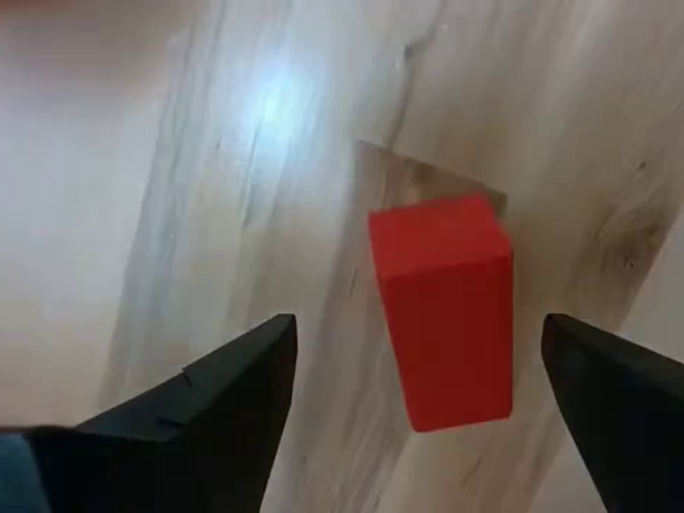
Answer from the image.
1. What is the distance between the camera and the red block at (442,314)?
9.8cm, roughly.
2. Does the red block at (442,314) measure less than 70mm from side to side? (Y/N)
Y.
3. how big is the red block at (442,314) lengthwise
My estimate is 5.7cm.
